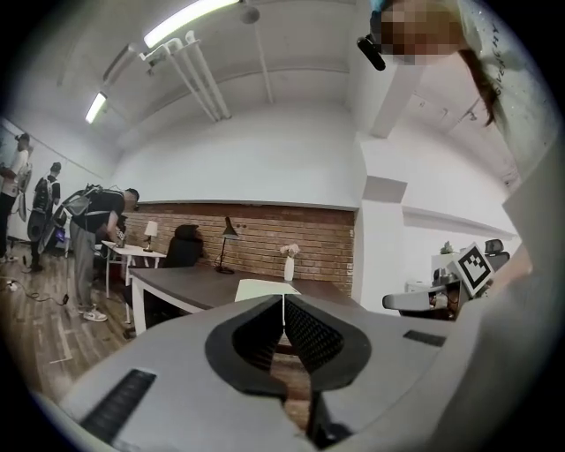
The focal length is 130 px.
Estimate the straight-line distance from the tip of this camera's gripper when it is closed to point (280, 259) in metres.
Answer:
1.135

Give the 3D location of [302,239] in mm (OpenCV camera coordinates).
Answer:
(177, 133, 1235)

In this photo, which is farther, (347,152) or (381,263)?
(347,152)

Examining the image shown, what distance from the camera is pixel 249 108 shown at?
5.289 ft

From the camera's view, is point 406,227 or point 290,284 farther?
point 406,227

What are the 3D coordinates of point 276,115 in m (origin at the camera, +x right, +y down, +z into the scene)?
(-0.091, -1.497, 1.502)

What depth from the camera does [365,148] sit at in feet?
3.275

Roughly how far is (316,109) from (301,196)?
1410 millimetres

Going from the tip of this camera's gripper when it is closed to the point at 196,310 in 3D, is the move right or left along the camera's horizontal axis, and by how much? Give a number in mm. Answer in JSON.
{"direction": "left", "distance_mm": 343}

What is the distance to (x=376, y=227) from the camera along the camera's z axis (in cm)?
99.5

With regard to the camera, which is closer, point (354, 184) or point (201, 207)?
point (354, 184)

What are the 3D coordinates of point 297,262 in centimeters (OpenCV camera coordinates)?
(13.2, 34.0, 119.0)

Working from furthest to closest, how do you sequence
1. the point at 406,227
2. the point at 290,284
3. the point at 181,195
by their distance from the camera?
the point at 181,195
the point at 406,227
the point at 290,284

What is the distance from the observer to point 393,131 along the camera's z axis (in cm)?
103.0

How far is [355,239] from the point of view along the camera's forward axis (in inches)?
45.61

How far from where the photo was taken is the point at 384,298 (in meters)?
0.178

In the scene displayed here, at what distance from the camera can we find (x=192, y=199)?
1326 millimetres

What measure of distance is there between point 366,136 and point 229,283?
169.8 cm

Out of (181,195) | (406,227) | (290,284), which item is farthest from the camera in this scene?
(181,195)

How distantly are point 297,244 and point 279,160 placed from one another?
0.886 meters

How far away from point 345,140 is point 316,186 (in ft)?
2.428

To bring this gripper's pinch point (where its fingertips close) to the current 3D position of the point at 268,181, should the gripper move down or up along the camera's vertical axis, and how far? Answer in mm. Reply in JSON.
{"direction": "up", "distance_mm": 487}

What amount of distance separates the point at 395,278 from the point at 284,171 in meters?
1.398

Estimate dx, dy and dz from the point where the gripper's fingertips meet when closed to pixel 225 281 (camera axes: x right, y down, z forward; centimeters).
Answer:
(-38.0, 30.5, 67.2)

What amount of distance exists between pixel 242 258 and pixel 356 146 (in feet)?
5.179

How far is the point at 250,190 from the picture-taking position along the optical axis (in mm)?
1263

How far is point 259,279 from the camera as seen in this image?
0.984 m
